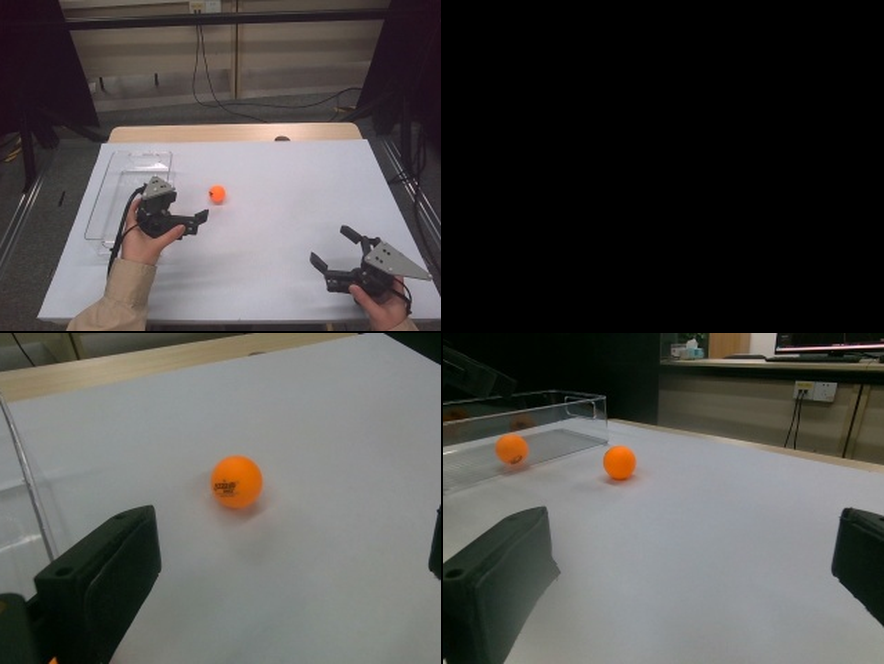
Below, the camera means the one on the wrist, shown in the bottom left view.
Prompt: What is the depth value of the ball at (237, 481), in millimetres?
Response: It's 214 mm away.

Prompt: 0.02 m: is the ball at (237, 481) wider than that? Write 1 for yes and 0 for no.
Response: 1

